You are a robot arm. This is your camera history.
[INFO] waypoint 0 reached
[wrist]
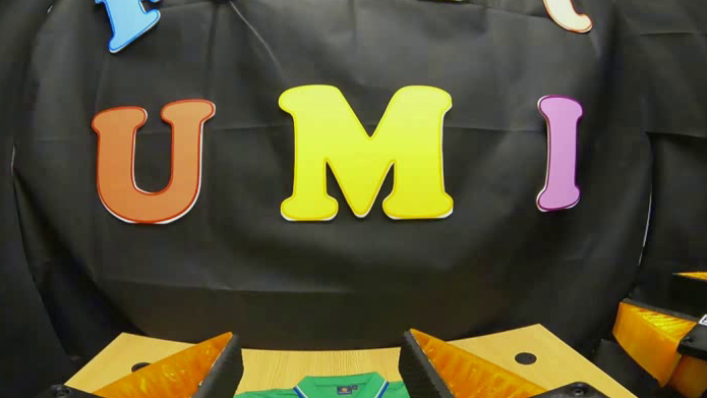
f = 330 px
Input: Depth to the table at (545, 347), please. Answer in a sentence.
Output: In this image, the depth of the table at (545, 347) is roughly 59.8 centimetres.
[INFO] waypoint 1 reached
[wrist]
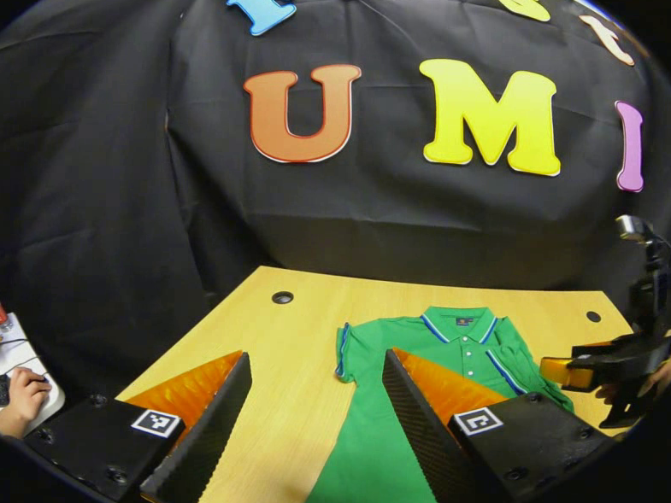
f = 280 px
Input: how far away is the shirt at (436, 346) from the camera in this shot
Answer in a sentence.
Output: As far as I can tell, the shirt at (436, 346) is 47.4 centimetres from the camera.
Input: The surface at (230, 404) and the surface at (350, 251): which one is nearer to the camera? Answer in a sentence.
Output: Measured from the camera, the closer of the surface at (230, 404) and the surface at (350, 251) is the surface at (230, 404).
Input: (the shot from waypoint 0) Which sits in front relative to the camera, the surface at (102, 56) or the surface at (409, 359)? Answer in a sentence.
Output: Comparing how far the surface at (102, 56) and the surface at (409, 359) are from the camera, the nearer is the surface at (409, 359).
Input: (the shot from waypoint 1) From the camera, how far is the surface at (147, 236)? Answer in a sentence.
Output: Relative to the camera, the surface at (147, 236) sits at a depth of 63.0 centimetres.
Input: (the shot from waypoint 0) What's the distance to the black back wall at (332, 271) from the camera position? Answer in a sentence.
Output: Relative to the camera, the black back wall at (332, 271) sits at a depth of 63.4 centimetres.
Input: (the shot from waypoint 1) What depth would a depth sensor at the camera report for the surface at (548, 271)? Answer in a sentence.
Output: Relative to the camera, the surface at (548, 271) sits at a depth of 57.9 centimetres.
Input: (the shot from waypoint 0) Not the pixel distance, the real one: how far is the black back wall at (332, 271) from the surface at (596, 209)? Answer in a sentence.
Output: The surface at (596, 209) lies at a distance from the black back wall at (332, 271) of about 63.2 centimetres.
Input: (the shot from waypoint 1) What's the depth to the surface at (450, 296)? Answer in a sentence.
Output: The camera sees the surface at (450, 296) at a depth of 63.2 centimetres.
